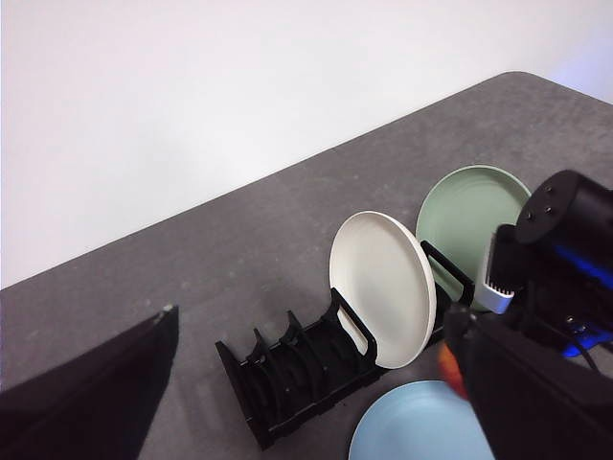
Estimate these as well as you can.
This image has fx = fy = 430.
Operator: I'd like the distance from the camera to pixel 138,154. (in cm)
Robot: About 78.1cm.
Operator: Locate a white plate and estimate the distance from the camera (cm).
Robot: 383,287, 57.1cm
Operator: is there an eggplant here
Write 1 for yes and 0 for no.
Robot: 0
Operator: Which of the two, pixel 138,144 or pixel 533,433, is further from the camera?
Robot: Pixel 138,144.
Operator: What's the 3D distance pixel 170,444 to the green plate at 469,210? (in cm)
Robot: About 50.6cm.
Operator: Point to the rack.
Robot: 287,375
